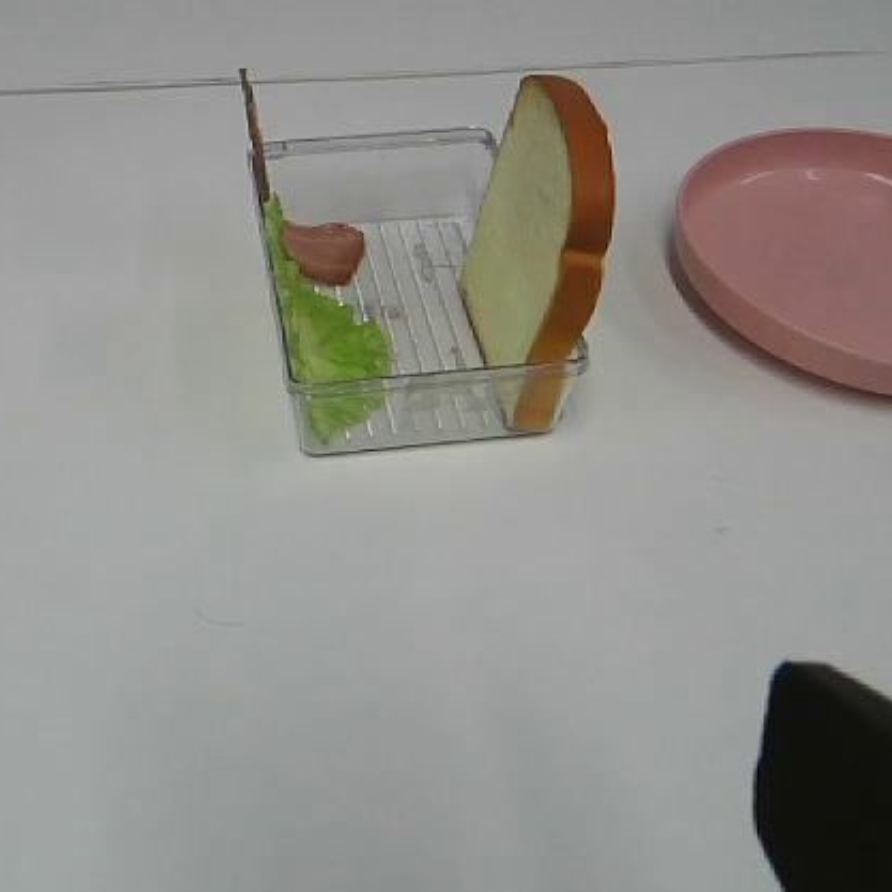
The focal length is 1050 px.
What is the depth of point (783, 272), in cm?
57.1
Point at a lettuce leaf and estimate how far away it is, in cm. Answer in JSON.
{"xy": [334, 347], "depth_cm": 51.6}
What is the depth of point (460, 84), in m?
0.707
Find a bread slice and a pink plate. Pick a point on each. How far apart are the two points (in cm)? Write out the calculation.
Bread slice: at (544, 229), depth: about 44.0 cm
Pink plate: at (867, 255), depth: about 58.4 cm
Gap across the image: about 20.4 cm
Depth gap = 58.4 - 44.0 = 14.4 cm
Total distance = sqrt(gap across the image^2 + depth gap^2) = sqrt(20.4^2 + 14.4^2) = 25.0 cm
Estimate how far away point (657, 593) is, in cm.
43.7
